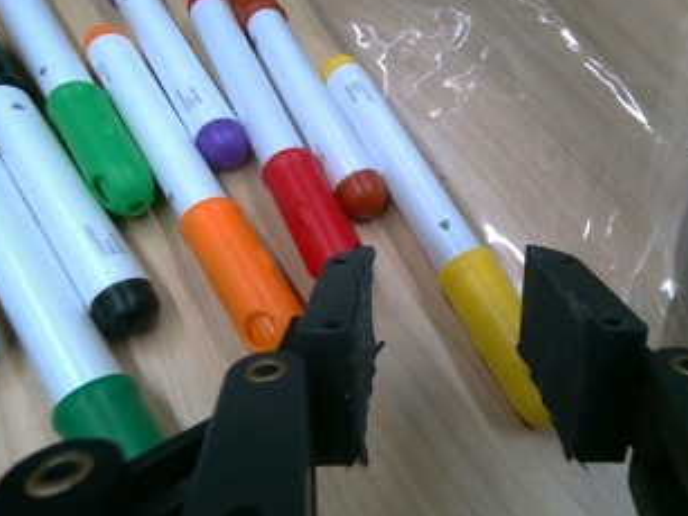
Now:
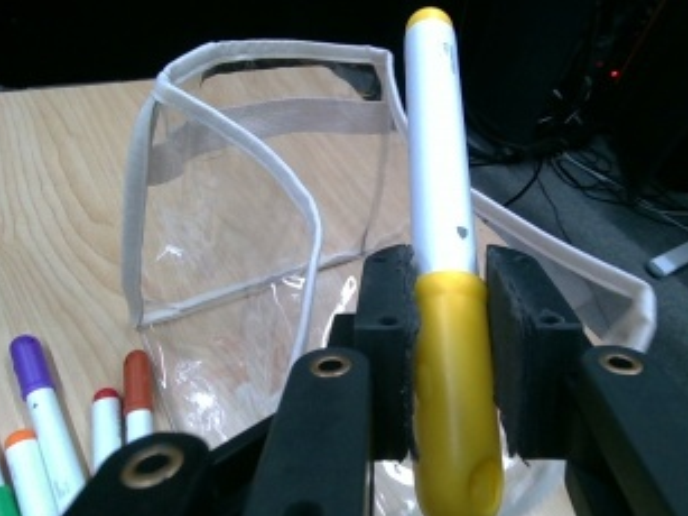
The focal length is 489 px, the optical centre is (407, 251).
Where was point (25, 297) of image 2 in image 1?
out of view
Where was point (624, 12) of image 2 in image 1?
out of view
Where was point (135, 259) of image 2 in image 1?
out of view
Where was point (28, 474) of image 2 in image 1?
[127, 73]
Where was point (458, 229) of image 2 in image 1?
moved
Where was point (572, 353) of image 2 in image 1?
on the gripper
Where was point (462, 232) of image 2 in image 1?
moved
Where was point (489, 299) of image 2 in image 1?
on the gripper
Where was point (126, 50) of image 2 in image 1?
out of view
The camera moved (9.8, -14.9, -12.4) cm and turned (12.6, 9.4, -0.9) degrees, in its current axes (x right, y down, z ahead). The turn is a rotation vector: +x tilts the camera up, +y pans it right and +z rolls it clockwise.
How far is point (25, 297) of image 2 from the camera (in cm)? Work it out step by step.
Match in image 1: out of view, so can't triangulate
Depth: about 35.3 cm
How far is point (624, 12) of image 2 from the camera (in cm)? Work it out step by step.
Match in image 1: out of view, so can't triangulate
Depth: about 175.7 cm
